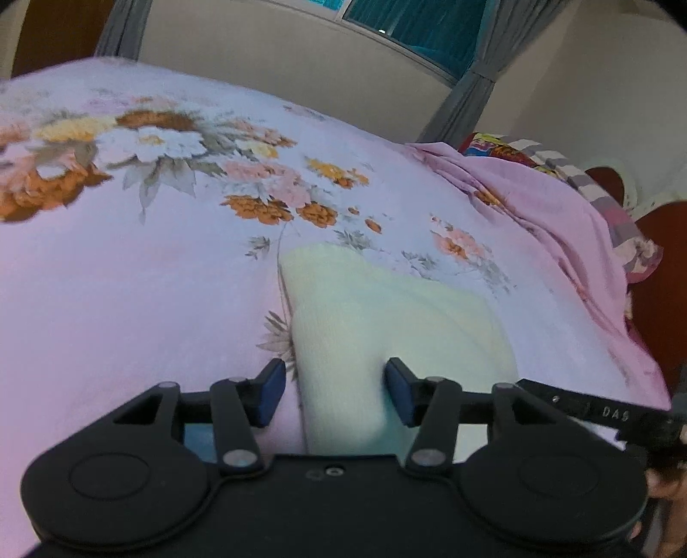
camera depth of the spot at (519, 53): 48.5 inches
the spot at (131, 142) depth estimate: 10.6 inches
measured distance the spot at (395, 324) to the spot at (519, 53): 80.0 inches
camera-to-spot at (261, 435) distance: 4.8 inches
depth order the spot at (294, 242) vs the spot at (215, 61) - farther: the spot at (215, 61)
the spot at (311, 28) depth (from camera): 46.3 inches
